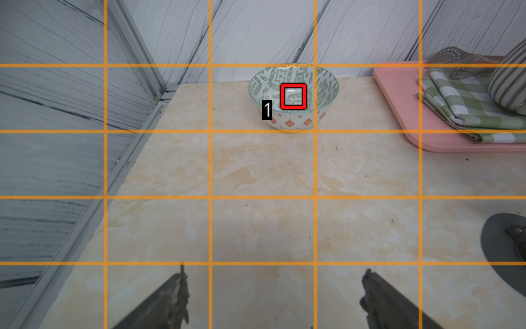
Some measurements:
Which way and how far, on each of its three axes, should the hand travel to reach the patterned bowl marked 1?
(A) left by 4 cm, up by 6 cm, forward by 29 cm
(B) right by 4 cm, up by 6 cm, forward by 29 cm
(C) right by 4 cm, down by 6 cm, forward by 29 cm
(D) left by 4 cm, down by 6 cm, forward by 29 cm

B

